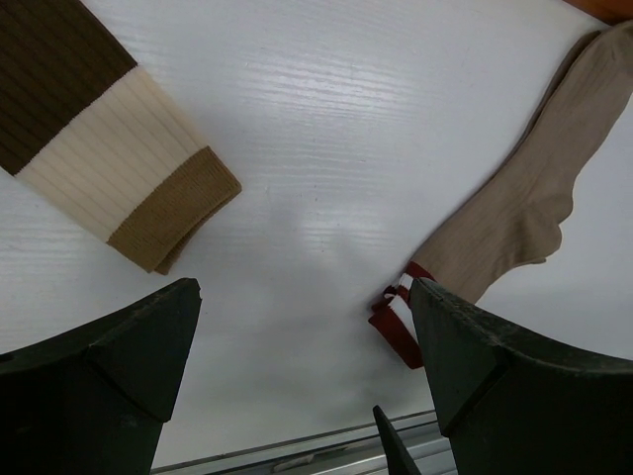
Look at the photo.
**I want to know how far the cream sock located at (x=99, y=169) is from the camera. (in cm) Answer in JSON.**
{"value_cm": 18.4}

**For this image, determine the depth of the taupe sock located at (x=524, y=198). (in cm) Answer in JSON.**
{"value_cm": 30.9}

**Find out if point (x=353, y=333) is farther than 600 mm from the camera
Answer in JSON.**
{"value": false}

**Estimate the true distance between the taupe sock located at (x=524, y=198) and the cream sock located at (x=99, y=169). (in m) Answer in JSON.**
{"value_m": 0.298}

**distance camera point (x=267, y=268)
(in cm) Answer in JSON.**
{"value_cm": 24.3}

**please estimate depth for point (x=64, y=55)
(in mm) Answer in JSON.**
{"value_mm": 165}

